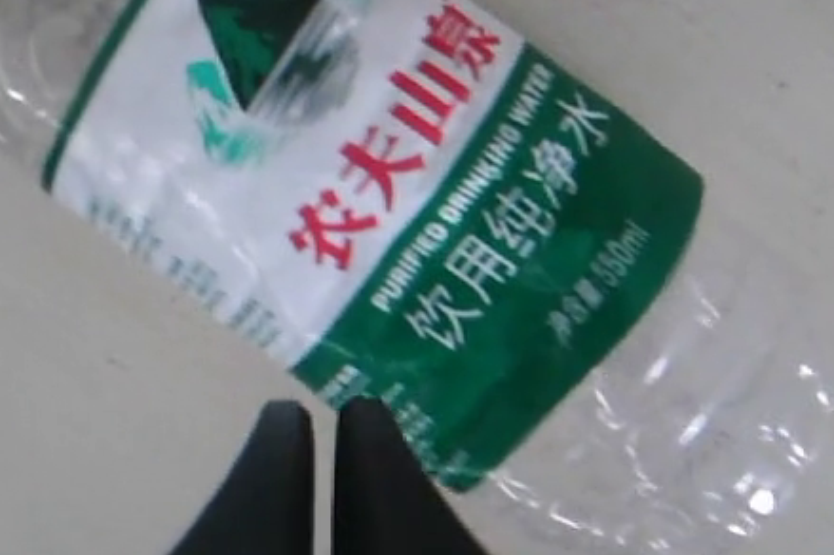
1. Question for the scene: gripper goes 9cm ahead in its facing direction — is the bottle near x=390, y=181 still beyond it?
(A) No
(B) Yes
A
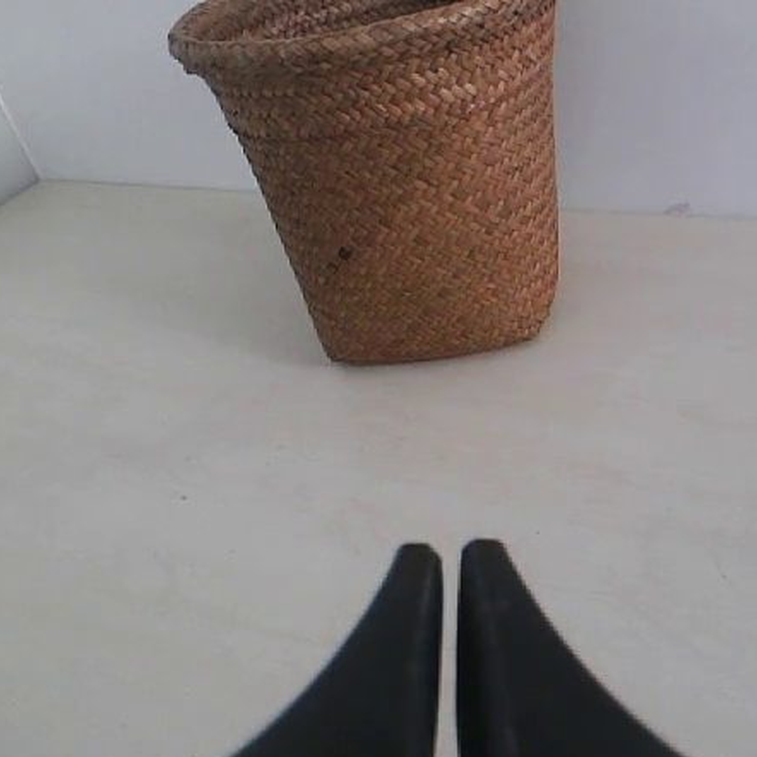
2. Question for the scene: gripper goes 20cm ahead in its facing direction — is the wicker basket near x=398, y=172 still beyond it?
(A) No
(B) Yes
B
